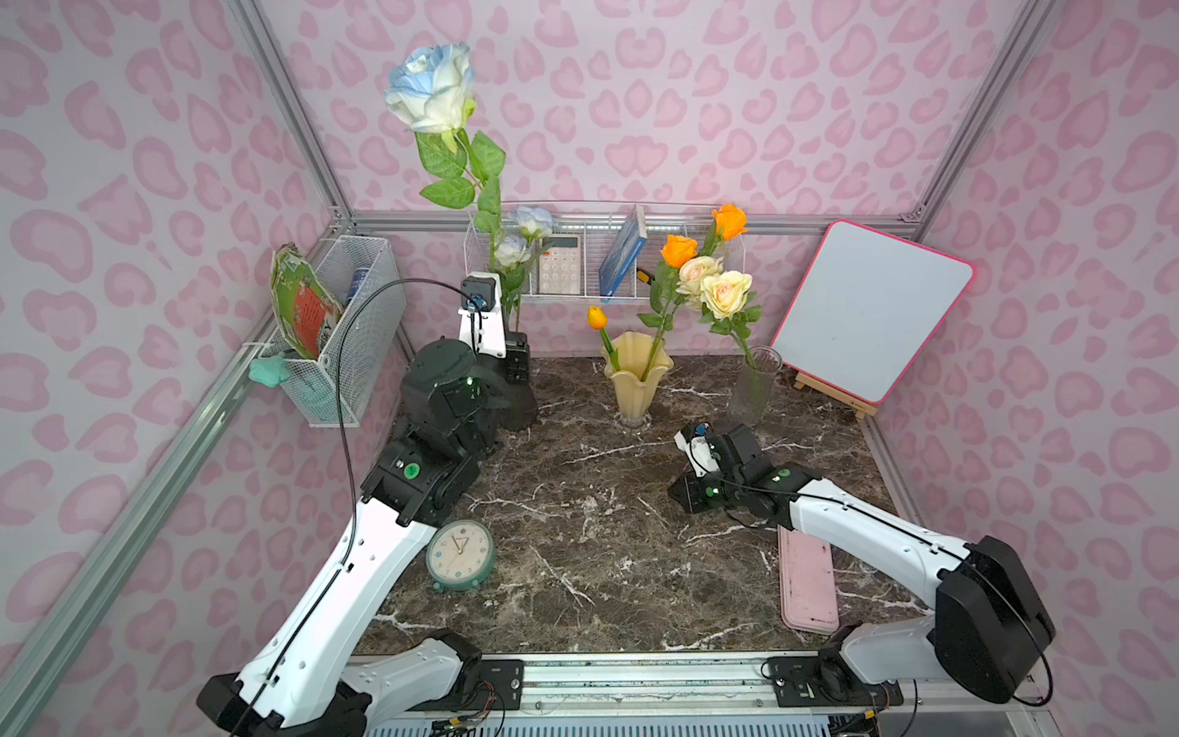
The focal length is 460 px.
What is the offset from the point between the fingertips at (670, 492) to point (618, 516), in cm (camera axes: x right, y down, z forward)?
-9.2, 7.0, 9.7
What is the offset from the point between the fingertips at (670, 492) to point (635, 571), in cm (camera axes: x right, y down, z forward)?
-6.3, 15.6, 2.5
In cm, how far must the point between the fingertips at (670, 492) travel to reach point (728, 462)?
19.9
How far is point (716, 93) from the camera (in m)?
0.811
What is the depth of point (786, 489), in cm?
59.8
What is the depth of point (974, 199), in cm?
86.2
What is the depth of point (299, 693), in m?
0.367
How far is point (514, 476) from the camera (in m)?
1.008
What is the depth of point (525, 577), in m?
0.867
